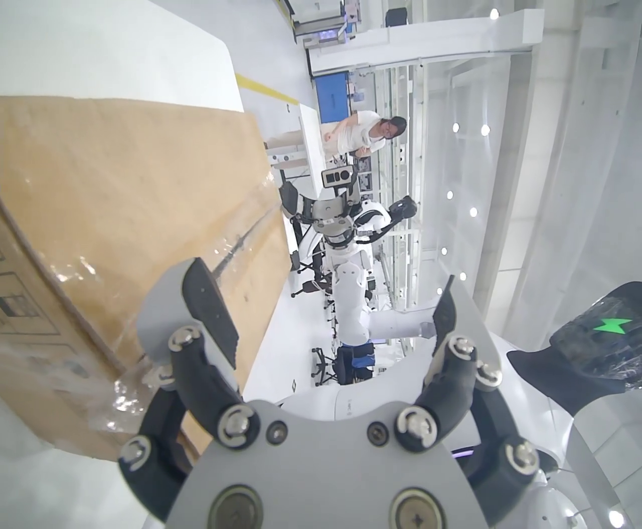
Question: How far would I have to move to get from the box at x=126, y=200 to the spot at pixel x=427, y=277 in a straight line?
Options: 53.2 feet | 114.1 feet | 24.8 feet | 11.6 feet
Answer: 24.8 feet

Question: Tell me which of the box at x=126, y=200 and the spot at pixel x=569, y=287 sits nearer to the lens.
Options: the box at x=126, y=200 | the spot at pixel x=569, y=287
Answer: the box at x=126, y=200

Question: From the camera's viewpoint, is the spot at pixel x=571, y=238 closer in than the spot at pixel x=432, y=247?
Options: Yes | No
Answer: Yes

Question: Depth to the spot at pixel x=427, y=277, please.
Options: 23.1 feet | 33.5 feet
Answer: 23.1 feet

